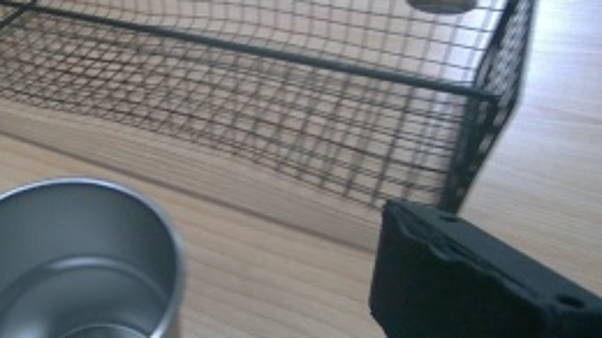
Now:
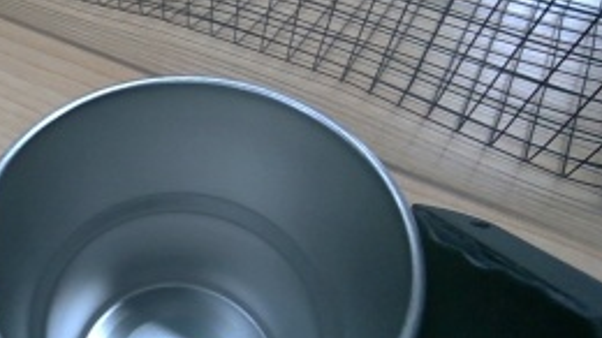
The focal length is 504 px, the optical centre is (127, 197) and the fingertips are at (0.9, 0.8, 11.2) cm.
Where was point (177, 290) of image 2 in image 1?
[98, 329]
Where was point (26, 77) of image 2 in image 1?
out of view
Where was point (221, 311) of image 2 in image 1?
out of view
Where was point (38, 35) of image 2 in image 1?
[1, 137]
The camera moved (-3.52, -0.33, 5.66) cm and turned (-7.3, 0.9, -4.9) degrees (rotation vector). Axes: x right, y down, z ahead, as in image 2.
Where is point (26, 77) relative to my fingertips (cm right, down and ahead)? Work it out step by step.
In image 1: out of view, so can't triangulate
Depth by eye ≈ 24.8 cm
Right of the camera = (x − centre x) × depth / focal length = (26 − 127) × 24.8 / 504 = -5.0 cm
Down from the camera = (y − centre y) × depth / focal length = (77 − 197) × 24.8 / 504 = -5.9 cm
From the fingertips = (right, down, depth) − fingertips = (-5.0, -5.9, 24.8) − (0.9, 0.8, 11.2) = (-5.9, -6.7, 13.6) cm
Would the fingertips close on that exact spot? no
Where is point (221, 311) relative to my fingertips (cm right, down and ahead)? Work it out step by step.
In image 1: out of view, so can't triangulate
Depth by eye ≈ 13.2 cm
Right of the camera = (x − centre x) × depth / focal length = (221 − 127) × 13.2 / 504 = 2.5 cm
Down from the camera = (y − centre y) × depth / focal length = (311 − 197) × 13.2 / 504 = 3.0 cm
From the fingertips = (right, down, depth) − fingertips = (2.5, 3.0, 13.2) − (0.9, 0.8, 11.2) = (1.6, 2.2, 2.0) cm
Would the fingertips close on that exact spot? no
